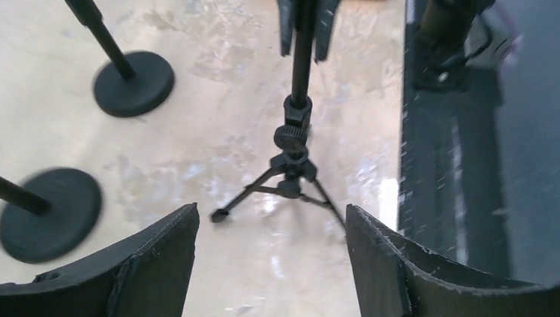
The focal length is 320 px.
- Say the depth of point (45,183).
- 373 millimeters
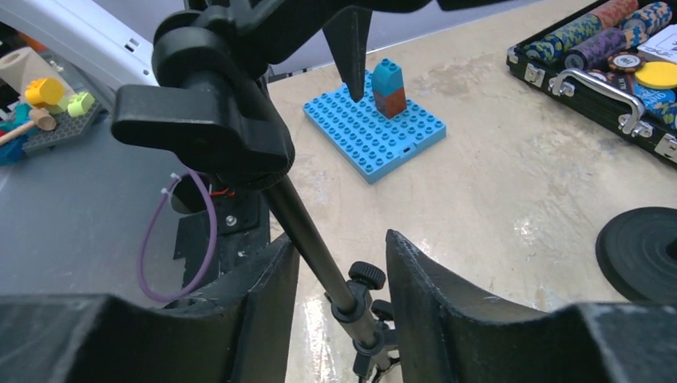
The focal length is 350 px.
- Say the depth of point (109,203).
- 533 millimeters
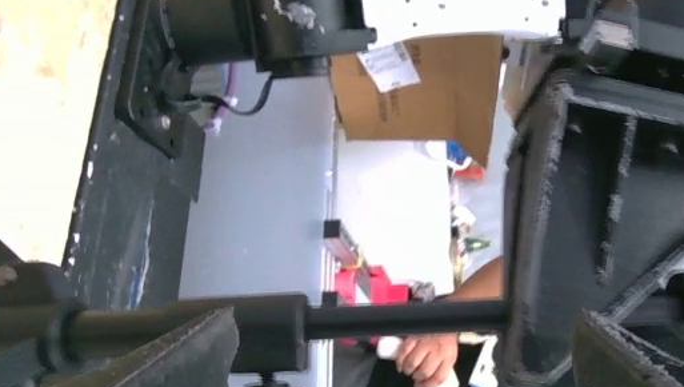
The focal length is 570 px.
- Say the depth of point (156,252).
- 422 millimeters
